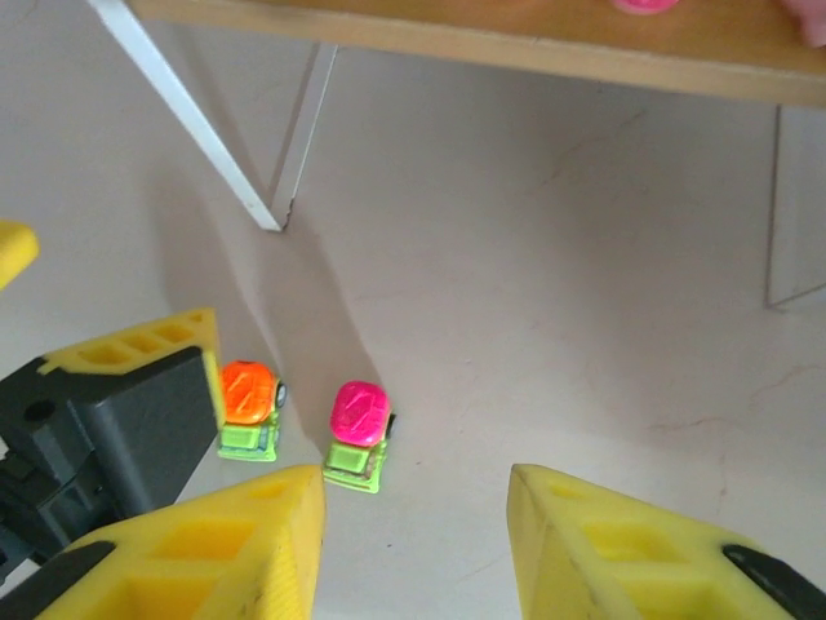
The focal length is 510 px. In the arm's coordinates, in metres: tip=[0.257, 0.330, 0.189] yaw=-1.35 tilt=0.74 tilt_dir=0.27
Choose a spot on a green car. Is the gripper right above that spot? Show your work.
Green car: pixel (363, 416)
Spot straight below the gripper: (432, 465)
Offset right in the image: about -0.031 m
Offset up in the image: about 0.022 m
Image right, in the arm's axes = (cos(yaw), sin(yaw)) = (cos(-1.35), sin(-1.35)) = (0.219, -0.976)
Image up, in the arm's axes = (-sin(yaw), cos(yaw)) = (0.976, 0.219)
Move = offset right * image right + offset up * image up = -0.031 * (0.219, -0.976) + 0.022 * (0.976, 0.219) = (0.015, 0.035) m
Target = tip + move = (0.257, 0.330) + (0.015, 0.035) = (0.272, 0.365) m
Length of the move = sqrt(0.015^2 + 0.035^2) = 0.038 m
Lined up (within 0.02 m)? 0.038 >= 0.02, so no
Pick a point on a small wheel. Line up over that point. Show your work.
Small wheel: pixel (279, 388)
Spot straight below the gripper: (432, 465)
Offset right in the image: about -0.080 m
Offset up in the image: about 0.038 m
Image right, in the arm's axes = (cos(yaw), sin(yaw)) = (cos(-1.35), sin(-1.35)) = (0.219, -0.976)
Image up, in the arm's axes = (-sin(yaw), cos(yaw)) = (0.976, 0.219)
Move = offset right * image right + offset up * image up = -0.080 * (0.219, -0.976) + 0.038 * (0.976, 0.219) = (0.020, 0.086) m
Target = tip + move = (0.257, 0.330) + (0.020, 0.086) = (0.277, 0.416) m
Length of the move = sqrt(0.020^2 + 0.086^2) = 0.088 m
Lined up already (within 0.02 m)? 0.088 >= 0.02, so no
